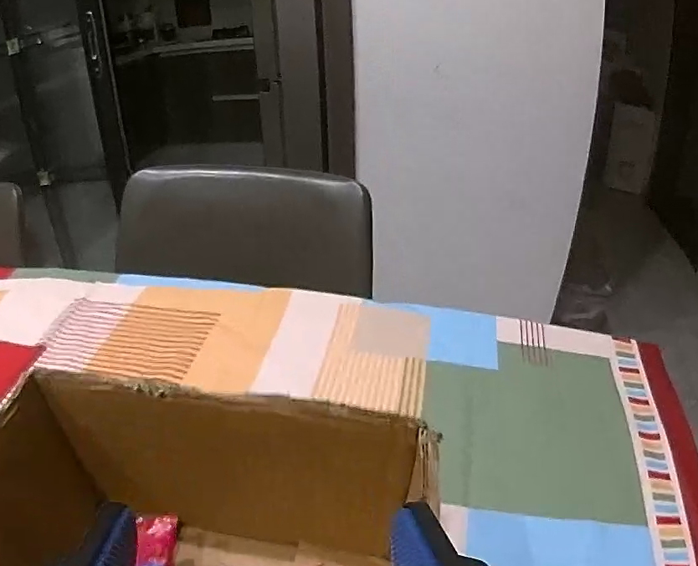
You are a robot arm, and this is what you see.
In camera coordinates, point (97, 138) has a depth of 152.1 centimeters.
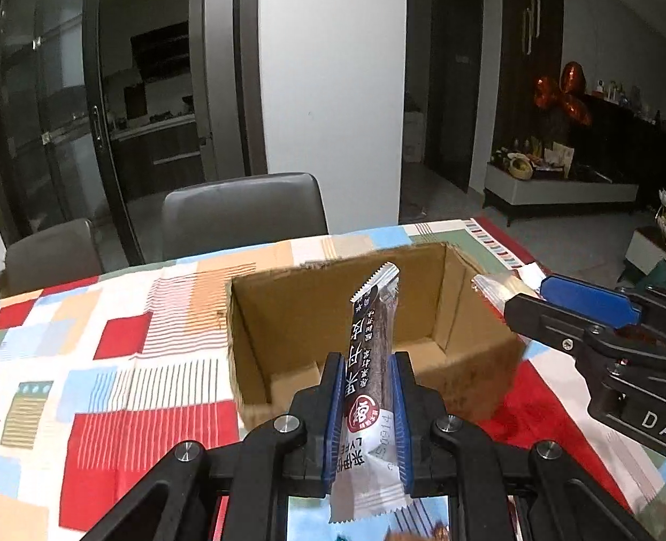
In camera coordinates, point (184, 55) has a depth of 263.2 centimeters.
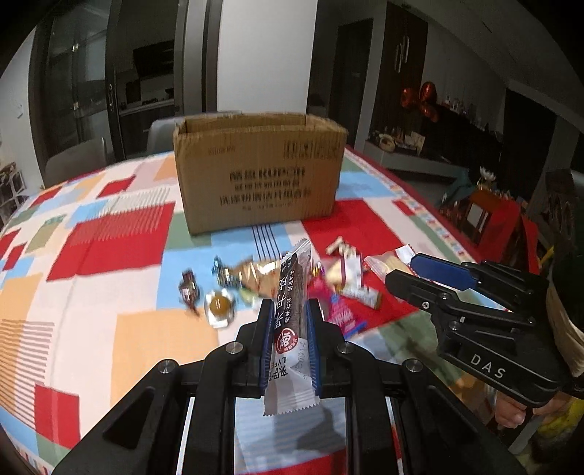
In camera coordinates, point (258, 180) has a depth of 28.7 centimeters.
